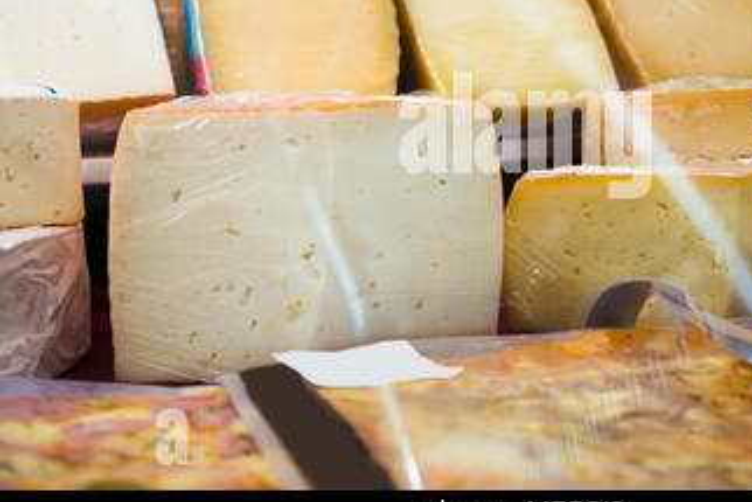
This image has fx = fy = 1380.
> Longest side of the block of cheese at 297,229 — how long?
17.3 centimeters
